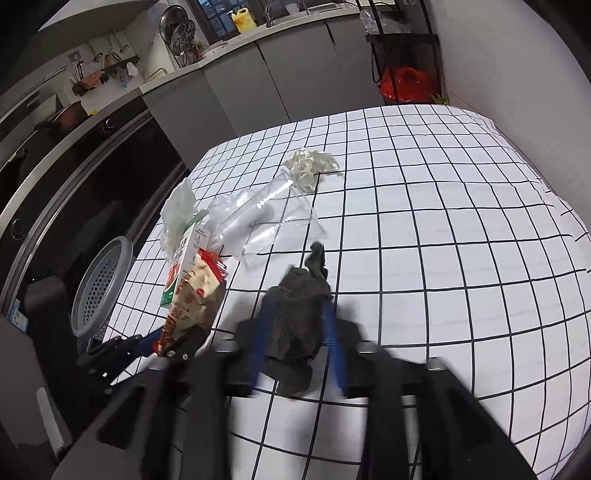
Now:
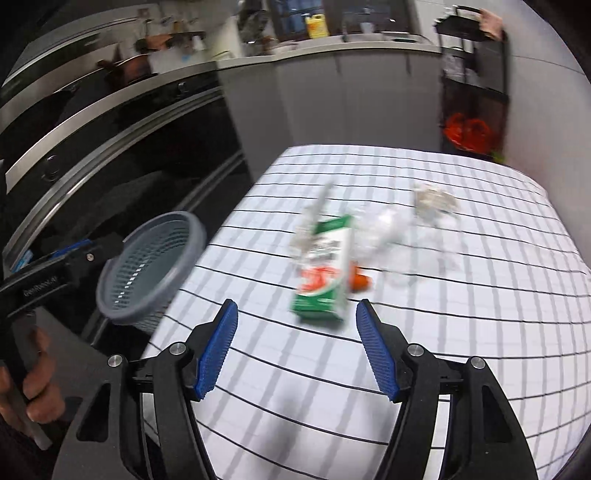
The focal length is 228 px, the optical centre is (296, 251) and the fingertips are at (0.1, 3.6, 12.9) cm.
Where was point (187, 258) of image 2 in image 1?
[117, 277]
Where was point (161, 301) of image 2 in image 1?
[104, 315]
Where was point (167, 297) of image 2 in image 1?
[107, 311]
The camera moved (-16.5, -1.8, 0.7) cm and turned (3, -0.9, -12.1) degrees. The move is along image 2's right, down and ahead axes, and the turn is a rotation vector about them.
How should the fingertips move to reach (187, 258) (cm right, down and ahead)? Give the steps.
Match in image 1: (117, 277)
Lens distortion: too large to triangulate
Depth ~ 32.3 cm
Right of the camera ~ -16.8 cm
Down from the camera ~ 1.0 cm
Offset = (right, down, depth) - fingertips = (-16.8, 1.0, 32.3) - (0.1, 3.6, 12.9) = (-16.9, -2.6, 19.4) cm
If I closed now, would that point be between the fingertips? no
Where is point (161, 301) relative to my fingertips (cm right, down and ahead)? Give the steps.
Match in image 1: (104, 315)
Lens distortion: too large to triangulate
Depth ~ 28.5 cm
Right of the camera ~ -19.9 cm
Down from the camera ~ 7.2 cm
Offset = (right, down, depth) - fingertips = (-19.9, 7.2, 28.5) - (0.1, 3.6, 12.9) = (-20.0, 3.6, 15.6) cm
If I closed now, would that point be between the fingertips? no
